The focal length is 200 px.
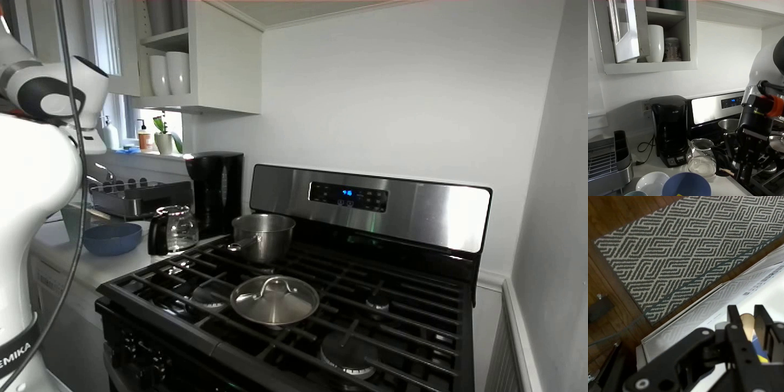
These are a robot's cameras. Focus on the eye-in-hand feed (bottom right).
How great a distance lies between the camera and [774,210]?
159.5 centimetres

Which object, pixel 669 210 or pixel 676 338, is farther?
pixel 669 210

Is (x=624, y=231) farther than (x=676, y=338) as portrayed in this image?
Yes

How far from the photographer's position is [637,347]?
1119 mm

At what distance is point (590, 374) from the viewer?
458 mm

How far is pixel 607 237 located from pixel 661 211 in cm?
38.4

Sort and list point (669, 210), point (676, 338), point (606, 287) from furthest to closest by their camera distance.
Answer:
point (669, 210)
point (606, 287)
point (676, 338)

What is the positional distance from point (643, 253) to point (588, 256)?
30.4 centimetres

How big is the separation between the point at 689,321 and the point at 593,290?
686mm

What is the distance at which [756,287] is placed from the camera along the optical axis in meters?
0.478

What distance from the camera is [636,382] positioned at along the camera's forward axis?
0.087 meters

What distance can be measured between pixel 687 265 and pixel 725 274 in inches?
10.87

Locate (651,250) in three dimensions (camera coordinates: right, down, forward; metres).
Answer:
(-0.215, -0.278, 1.321)

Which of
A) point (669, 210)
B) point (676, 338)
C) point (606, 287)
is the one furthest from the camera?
point (669, 210)

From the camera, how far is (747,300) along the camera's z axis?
425mm

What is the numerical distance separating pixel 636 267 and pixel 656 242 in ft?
0.695

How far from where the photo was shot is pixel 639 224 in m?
1.323

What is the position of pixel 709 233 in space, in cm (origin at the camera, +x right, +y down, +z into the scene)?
(17.0, -43.7, 142.8)

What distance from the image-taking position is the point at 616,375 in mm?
587

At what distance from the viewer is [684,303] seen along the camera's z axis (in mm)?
1307

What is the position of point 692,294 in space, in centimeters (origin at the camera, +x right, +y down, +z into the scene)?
(4.8, 0.3, 132.9)

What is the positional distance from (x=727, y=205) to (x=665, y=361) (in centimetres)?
158.9

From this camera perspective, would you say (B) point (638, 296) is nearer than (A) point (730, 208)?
Yes
